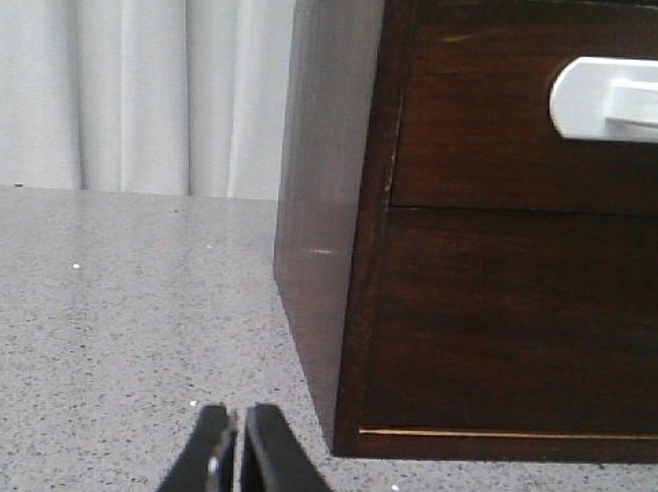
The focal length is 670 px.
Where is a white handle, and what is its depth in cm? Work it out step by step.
Location: (615, 100)
Endpoints: (611, 140), (614, 59)
Size in the image = √((614 − 611)² + (140 − 59)²) = 81 px
Actual size ≈ 2.9 cm
Distance = focal length × actual size ÷ size in the image = 670 × 2.9 ÷ 81 = 24.0 cm
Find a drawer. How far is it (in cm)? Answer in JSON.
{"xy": [486, 128], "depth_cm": 25.7}
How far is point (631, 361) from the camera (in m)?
0.292
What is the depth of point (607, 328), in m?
0.287
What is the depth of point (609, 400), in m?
0.298
